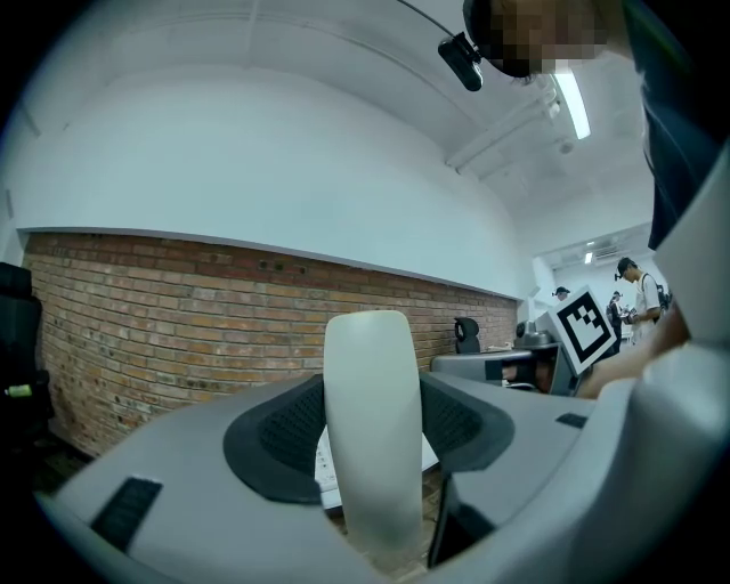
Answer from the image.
From the spot at column 494, row 334, how far is the spot at column 235, row 291?
a: 2.345 meters
b: 4.730 meters
c: 9.542 meters
Answer:
a
How far away does the spot at column 330, row 299 sit from the point where this was shot?
a: 1.294 meters
b: 0.612 meters
c: 0.421 meters
d: 0.890 meters
Answer:
d
How much distance separates the camera from the spot at column 339, row 301?
a: 0.912 meters
b: 1.395 meters
Answer:
a
Say the depth of the spot at column 311, row 224.
a: 0.409 meters
b: 0.756 meters
Answer:
b
Measure the straight-line distance from the spot at column 386, row 303 to the spot at column 330, row 299.
a: 1.421 meters
b: 0.705 meters
c: 0.349 meters
Answer:
c
